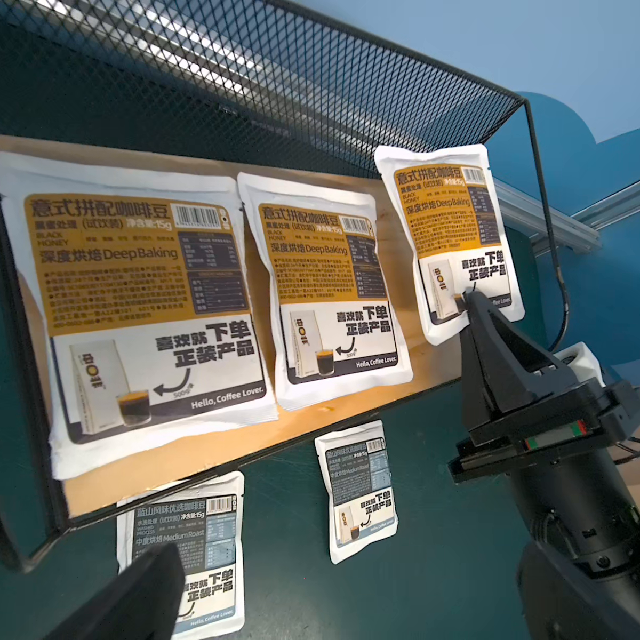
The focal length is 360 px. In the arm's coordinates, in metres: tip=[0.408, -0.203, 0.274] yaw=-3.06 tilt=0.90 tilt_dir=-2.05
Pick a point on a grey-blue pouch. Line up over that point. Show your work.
Grey-blue pouch: at (188, 532)
Spot straight below the gripper: (249, 494)
Error right in the image ≈ 0.008 m (as if seen from straight overhead; perspective puts the point's pixel left of the landing spot)
Error up in the image ≈ -0.046 m
Image right, in the arm's axes = (cos(yaw), sin(yaw)) = (cos(-3.06), sin(-3.06)) = (-0.997, -0.082)
Image up, in the arm's axes = (-sin(yaw), cos(yaw)) = (0.082, -0.997)
Move = error right * image right + error up * image up = 0.008 * (-0.997, -0.082) + (-0.046) * (0.082, -0.997) = (-0.012, 0.045) m
Target = tip + move = (0.408, -0.203) + (-0.012, 0.045) = (0.396, -0.158) m
Length of the move = sqrt((-0.012)^2 + 0.045^2) = 0.047 m
Lined up before the move (within 0.02 m)? 0.047 >= 0.02, so no
